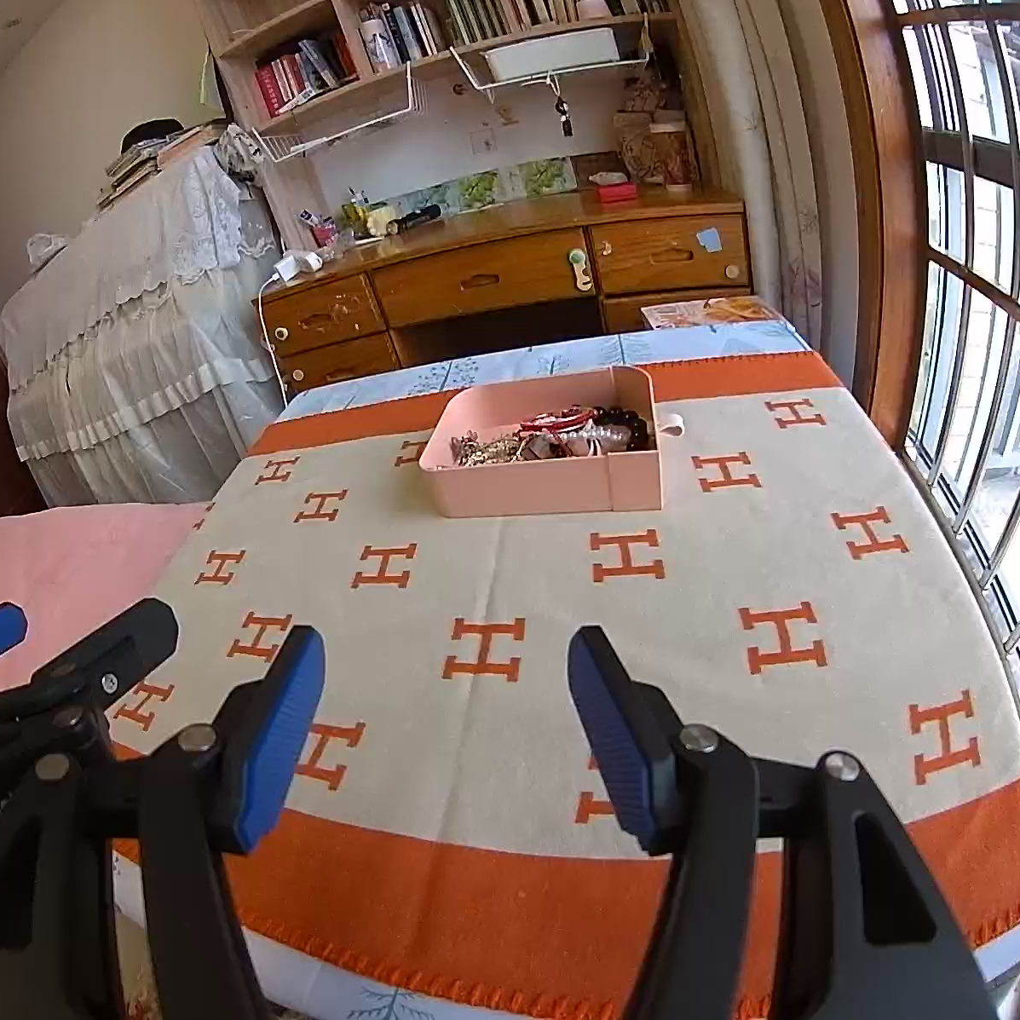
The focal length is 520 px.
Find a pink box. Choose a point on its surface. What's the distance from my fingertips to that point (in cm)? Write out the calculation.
Where the fingertips would meet: pixel (450, 643), depth: about 12.9 cm
Pink box: pixel (607, 483), depth: about 34.4 cm
Ahead = object depth - fingertip depth = 34.4 - 12.9 = 21.5 cm
Right of the fingertips: about 10.9 cm
Down from the fingertips: about -4.7 cm
Distance = sqrt(ahead^2 + right^2 + down^2) = sqrt(21.5^2 + 10.9^2 + (-4.7)^2) = 24.6 cm
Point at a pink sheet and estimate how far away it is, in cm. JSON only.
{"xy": [72, 567], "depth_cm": 81.9}
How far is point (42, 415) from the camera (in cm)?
162.4
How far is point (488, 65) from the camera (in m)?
0.93
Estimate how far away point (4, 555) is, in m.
1.01
